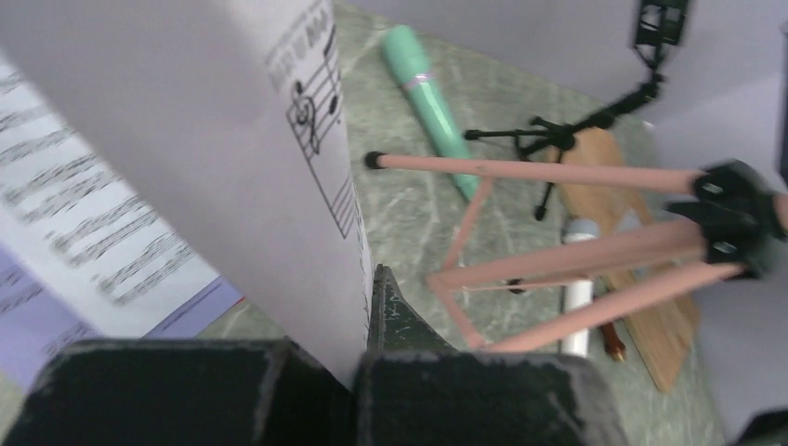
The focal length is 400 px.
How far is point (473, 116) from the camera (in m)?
0.564
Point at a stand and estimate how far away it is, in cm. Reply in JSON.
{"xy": [728, 229], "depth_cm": 19.7}
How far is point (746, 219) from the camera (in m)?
0.192
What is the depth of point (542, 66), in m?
0.659
